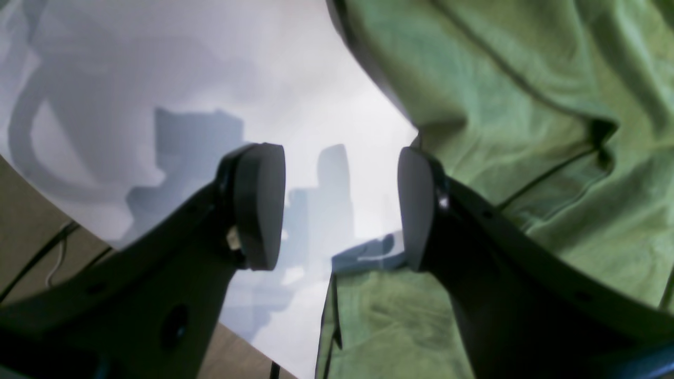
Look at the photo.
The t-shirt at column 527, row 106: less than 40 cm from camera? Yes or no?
yes
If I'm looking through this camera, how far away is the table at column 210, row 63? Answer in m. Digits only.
0.147
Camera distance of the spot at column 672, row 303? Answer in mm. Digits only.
220
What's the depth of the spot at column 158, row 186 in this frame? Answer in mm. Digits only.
160
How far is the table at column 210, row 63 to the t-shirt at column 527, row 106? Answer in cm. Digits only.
18.1
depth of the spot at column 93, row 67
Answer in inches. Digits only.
5.6
